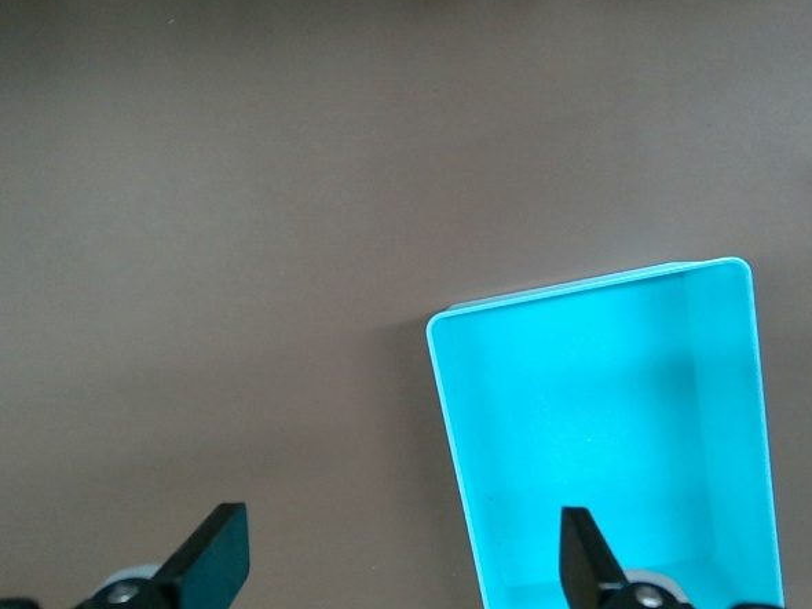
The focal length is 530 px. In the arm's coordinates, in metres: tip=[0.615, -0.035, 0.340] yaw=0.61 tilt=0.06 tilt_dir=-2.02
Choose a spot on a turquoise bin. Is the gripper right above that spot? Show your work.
Turquoise bin: at (603, 394)
Where the gripper would land: (447, 341)
Error right in the picture ≈ 0.146 m
Error up in the picture ≈ -0.060 m
Picture right, in the arm's axes = (cos(yaw), sin(yaw)) = (cos(0.61), sin(0.61)) = (0.820, 0.573)
Picture up, in the arm's axes = (-sin(yaw), cos(yaw)) = (-0.573, 0.820)
Move = error right · picture right + error up · picture up = 0.146 · (0.820, 0.573) + (-0.060) · (-0.573, 0.820) = (0.154, 0.034) m
New position = tip + move = (0.615, -0.035) + (0.154, 0.034) = (0.769, -0.001) m
Distance to move = √(0.154² + 0.034²) = 0.158 m
Lined up (within 0.02 m)? 0.158 ≥ 0.02, so no
